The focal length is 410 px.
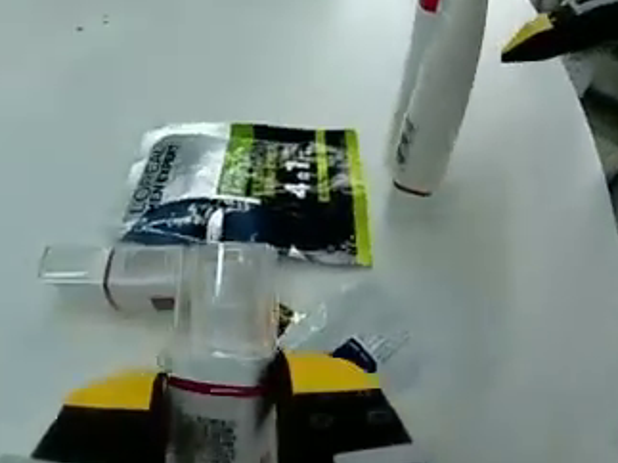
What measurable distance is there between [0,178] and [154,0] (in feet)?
1.196

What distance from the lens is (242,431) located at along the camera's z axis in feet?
0.320

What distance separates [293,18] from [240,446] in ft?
1.527

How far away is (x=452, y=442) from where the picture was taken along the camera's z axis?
0.173 metres

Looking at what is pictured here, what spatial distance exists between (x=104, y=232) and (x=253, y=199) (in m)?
0.096

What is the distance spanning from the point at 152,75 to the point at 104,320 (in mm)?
249

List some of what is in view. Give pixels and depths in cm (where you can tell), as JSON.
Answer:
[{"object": "white tube", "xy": [442, 88], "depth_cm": 17.2}, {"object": "red ring", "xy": [217, 389]}]

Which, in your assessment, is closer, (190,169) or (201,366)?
(201,366)

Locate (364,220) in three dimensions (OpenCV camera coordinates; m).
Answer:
(0.035, -0.006, 0.252)

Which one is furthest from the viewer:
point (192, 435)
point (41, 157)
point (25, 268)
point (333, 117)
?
point (333, 117)

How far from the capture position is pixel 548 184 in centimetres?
29.7

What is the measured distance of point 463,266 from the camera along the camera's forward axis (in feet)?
0.785

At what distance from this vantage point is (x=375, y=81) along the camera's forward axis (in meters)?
0.362

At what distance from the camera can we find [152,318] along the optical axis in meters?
0.196

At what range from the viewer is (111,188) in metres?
0.247

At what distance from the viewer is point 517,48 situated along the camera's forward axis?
234 mm

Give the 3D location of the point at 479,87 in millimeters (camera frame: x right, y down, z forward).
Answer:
(185, -140, 379)

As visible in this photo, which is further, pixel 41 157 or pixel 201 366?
pixel 41 157
